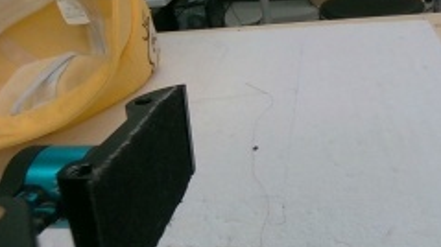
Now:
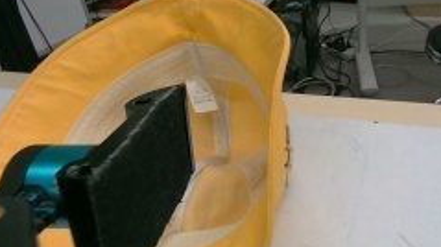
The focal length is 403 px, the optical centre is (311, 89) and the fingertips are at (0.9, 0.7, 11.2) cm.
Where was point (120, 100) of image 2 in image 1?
out of view
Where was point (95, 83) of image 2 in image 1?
out of view
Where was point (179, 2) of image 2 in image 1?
out of view
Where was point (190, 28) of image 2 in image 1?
out of view
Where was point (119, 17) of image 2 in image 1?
out of view
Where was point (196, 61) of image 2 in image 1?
out of view
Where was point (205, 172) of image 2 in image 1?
[76, 58]
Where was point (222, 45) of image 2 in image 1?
out of view
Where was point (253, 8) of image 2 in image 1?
out of view
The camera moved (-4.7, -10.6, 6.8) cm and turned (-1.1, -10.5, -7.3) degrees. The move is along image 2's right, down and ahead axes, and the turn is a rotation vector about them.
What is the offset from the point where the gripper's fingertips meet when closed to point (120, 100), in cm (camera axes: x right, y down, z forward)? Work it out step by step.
Same point in image 1: out of view, so can't triangulate
Estimated depth ≈ 30.1 cm
Right of the camera = (x - centre x) * depth / focal length = (120 - 311) * 30.1 / 403 = -14.3 cm
Down from the camera = (y - centre y) * depth / focal length = (100 - 89) * 30.1 / 403 = 0.8 cm
From the fingertips = (right, down, depth) - fingertips = (-14.3, 0.8, 30.1) - (0.9, 0.7, 11.2) = (-15.2, 0.1, 18.9) cm
If I closed now, would that point be between the fingertips? no
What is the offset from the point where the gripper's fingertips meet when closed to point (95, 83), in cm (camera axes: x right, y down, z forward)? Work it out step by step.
Same point in image 1: out of view, so can't triangulate
Estimated depth ≈ 29.2 cm
Right of the camera ≈ -15.8 cm
Down from the camera ≈ -0.4 cm
From the fingertips = (right, down, depth) - fingertips = (-15.8, -0.4, 29.2) - (0.9, 0.7, 11.2) = (-16.7, -1.1, 18.0) cm
If I closed now, would that point be between the fingertips? no
